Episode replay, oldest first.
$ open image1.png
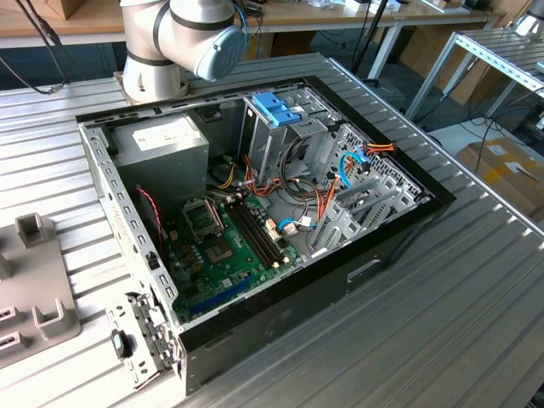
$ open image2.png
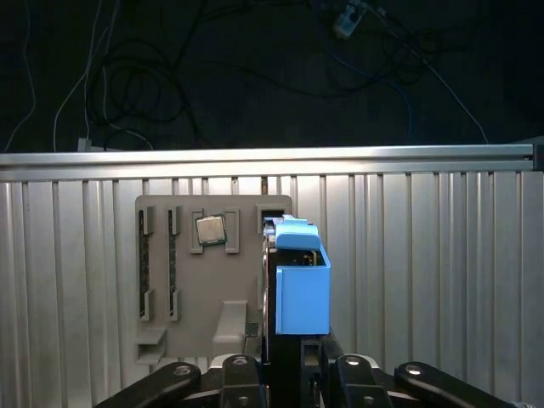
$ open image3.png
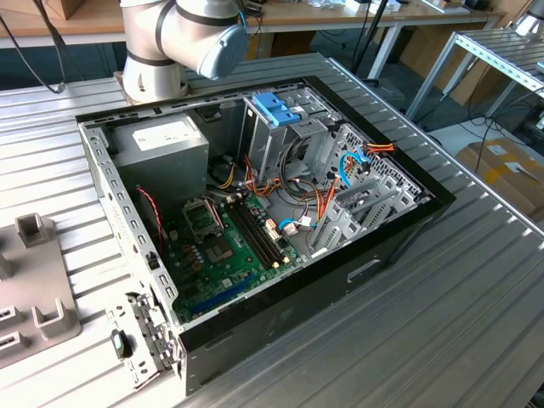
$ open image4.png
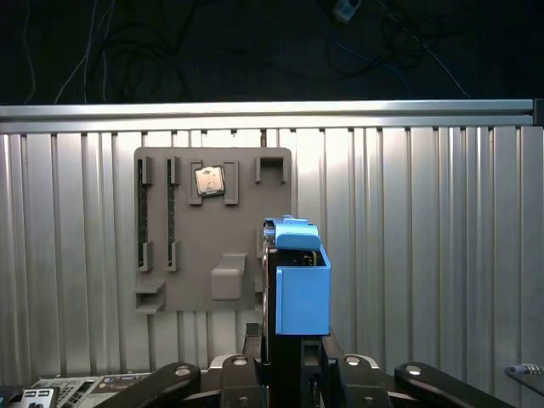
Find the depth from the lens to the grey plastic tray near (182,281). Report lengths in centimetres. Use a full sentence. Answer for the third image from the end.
The estimated depth of the grey plastic tray near (182,281) from the camera is 44.7 cm.
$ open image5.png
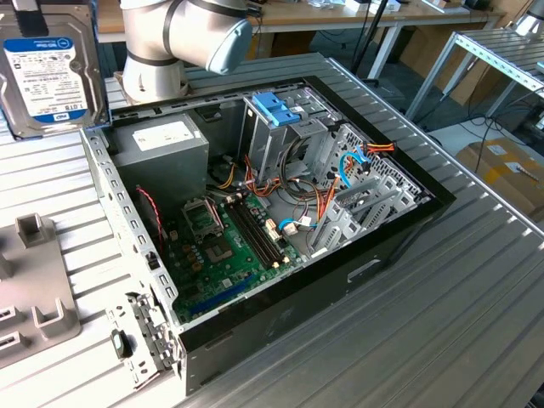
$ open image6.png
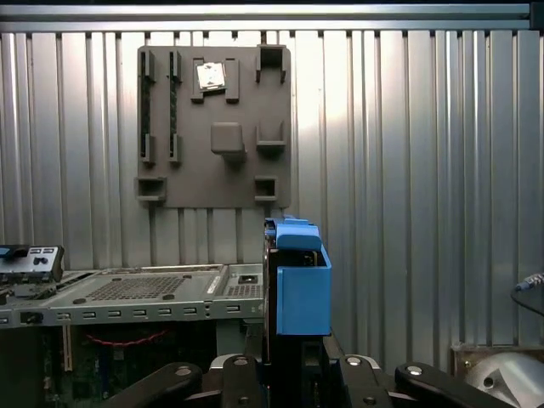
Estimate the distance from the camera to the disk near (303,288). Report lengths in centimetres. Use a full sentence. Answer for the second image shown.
The distance between the camera and the disk near (303,288) comes out to 11.9 cm.
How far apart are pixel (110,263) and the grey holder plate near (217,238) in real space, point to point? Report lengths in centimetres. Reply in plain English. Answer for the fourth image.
Straight-line distance, pixel (110,263) to the grey holder plate near (217,238): 14.8 cm.
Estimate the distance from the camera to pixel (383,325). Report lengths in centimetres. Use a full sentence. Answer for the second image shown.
From where the picture was taken, pixel (383,325) is about 46.7 cm away.
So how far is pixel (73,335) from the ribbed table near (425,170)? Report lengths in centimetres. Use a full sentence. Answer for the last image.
A string stretched from pixel (73,335) to the ribbed table near (425,170) would measure 52.8 cm.
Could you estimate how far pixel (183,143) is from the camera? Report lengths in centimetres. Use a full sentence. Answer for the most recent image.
The camera is separated from pixel (183,143) by 45.6 cm.
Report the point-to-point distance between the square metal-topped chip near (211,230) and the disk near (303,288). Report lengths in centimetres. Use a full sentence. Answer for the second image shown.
The real-world distance between the square metal-topped chip near (211,230) and the disk near (303,288) is approximately 32.9 cm.
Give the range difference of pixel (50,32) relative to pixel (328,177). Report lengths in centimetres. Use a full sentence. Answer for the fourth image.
The depth gap between pixel (328,177) and the farther pixel (50,32) is 79.7 cm.
